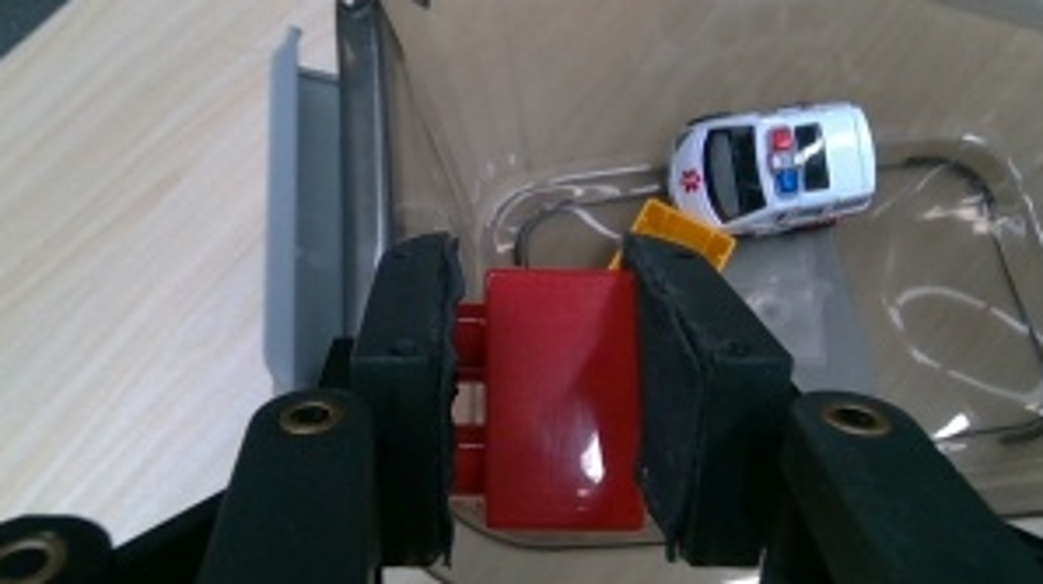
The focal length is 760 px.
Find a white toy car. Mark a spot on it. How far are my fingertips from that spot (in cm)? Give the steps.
Where the fingertips would meet: pixel (536, 313), depth ≈ 11.4 cm
White toy car: pixel (768, 169), depth ≈ 23.8 cm
Ahead = object depth - fingertip depth = 23.8 - 11.4 = 12.4 cm
Right of the fingertips ≈ 8.3 cm
Down from the fingertips ≈ -3.7 cm
Total distance = √(ahead² + right² + down²) = √(12.4² + 8.3² + (-3.7)²) = 15.4 cm
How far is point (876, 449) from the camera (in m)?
0.065
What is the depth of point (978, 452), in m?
0.242
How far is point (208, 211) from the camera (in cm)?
30.7
